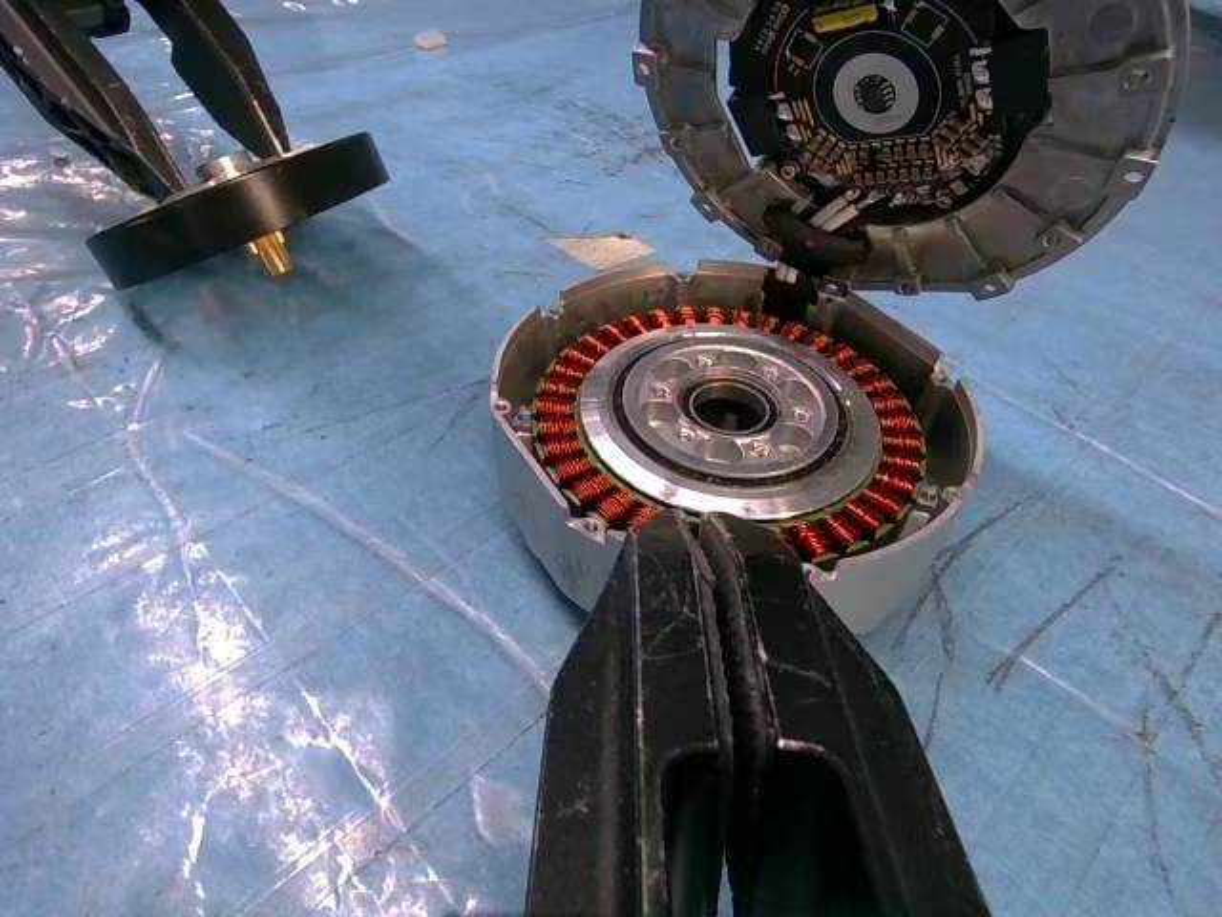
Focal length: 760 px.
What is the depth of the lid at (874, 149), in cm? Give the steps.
Actual size ≈ 8.9 cm
Edges: (669, 149), (1159, 149)
Apparent size = 1159 - 669 = 490 px
Depth = focal length * actual size / apparent size = 760 * 8.9 / 490 = 13.8 cm
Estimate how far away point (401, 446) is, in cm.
18.3
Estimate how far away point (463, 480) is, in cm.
17.5
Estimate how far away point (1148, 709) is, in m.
0.139
